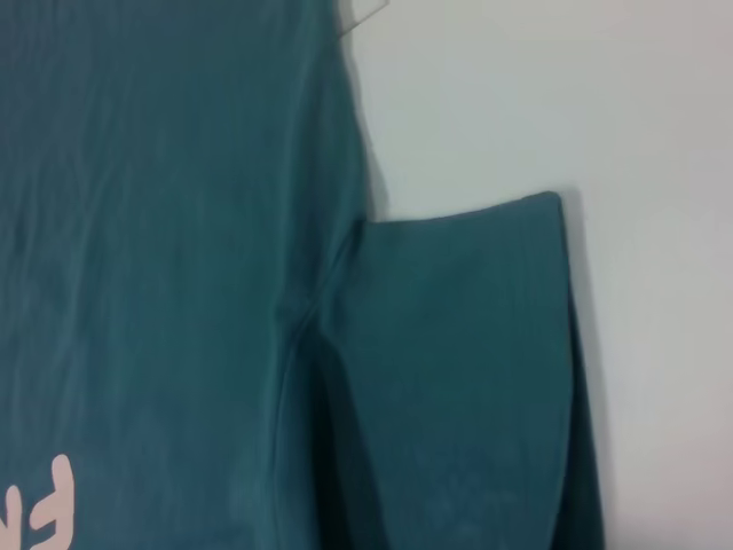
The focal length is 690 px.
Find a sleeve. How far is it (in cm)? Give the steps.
Location: (454, 444)
Edge pixels: (320, 401), (582, 370)
Size in pixels = √((582 − 320)² + (401 − 370)²) = 264 px
Physical size ≈ 9.2 cm
Depth = focal length × physical size / size in pixels = 690 × 9.2 / 264 = 24.0 cm
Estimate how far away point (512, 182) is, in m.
0.246
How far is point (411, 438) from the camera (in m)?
0.229
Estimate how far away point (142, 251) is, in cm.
34.8
